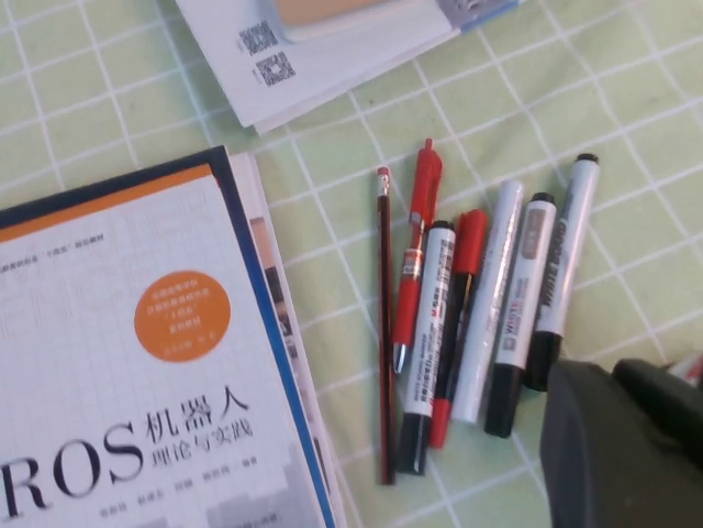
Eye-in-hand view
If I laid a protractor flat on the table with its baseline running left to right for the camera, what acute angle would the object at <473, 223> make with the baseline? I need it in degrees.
79 deg
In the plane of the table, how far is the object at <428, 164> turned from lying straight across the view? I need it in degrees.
79 deg
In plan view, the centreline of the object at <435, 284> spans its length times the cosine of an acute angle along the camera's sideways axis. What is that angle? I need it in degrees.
80 deg
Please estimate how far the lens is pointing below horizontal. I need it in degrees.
71 deg
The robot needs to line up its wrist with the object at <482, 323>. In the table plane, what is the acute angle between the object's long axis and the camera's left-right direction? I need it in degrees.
75 deg
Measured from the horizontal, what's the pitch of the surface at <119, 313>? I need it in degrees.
1 deg
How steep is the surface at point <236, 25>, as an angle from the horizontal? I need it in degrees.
2 deg
